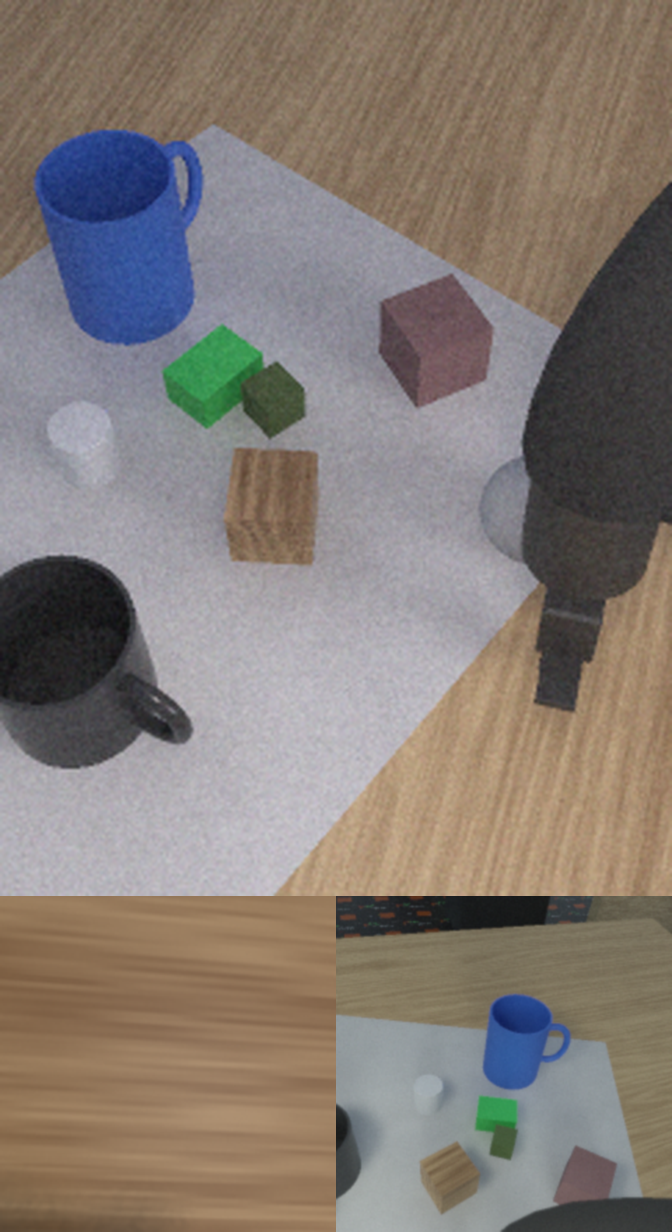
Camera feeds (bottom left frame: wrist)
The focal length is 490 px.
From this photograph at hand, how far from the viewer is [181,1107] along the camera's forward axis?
117 millimetres

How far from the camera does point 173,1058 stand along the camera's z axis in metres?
0.115

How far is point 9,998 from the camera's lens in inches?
4.04

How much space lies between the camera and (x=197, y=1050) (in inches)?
4.60

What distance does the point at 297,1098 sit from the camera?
0.125 metres

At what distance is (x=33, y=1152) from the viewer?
10.7 cm

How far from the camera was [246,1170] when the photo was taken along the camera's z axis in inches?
4.84

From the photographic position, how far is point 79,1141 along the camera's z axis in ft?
0.360

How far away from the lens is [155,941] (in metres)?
0.112
